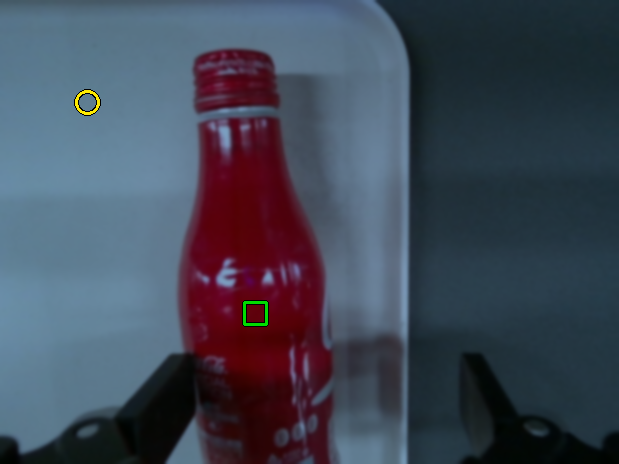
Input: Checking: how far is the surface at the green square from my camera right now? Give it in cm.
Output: About 13.4 centimetres
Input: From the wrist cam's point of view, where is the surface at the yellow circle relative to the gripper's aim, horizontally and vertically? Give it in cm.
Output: 9.6 centimetres to the left / 9.2 centimetres up
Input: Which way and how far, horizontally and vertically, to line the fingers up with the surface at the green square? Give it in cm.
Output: 1.8 centimetres to the left / 2.4 centimetres up
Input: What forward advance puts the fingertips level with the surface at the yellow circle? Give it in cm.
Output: About 3.5 centimetres
